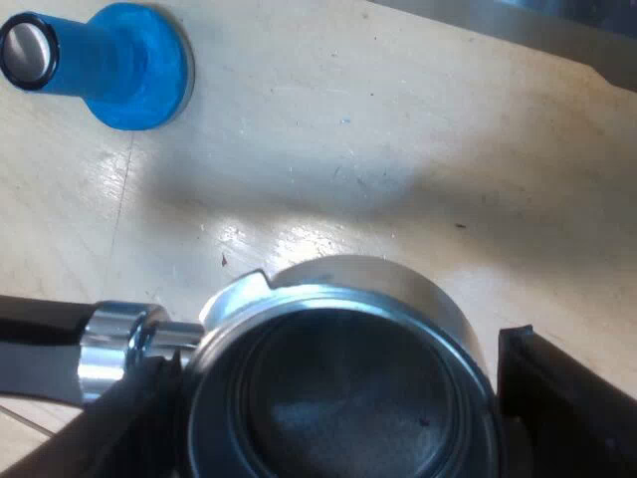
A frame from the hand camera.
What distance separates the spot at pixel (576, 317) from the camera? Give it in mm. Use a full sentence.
The z-distance from the camera to the spot at pixel (576, 317) is 232 mm.
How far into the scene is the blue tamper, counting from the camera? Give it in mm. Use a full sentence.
The distance between the lens and the blue tamper is 228 mm.
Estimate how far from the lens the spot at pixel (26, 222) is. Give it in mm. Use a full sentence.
The spot at pixel (26, 222) sits 289 mm from the camera.
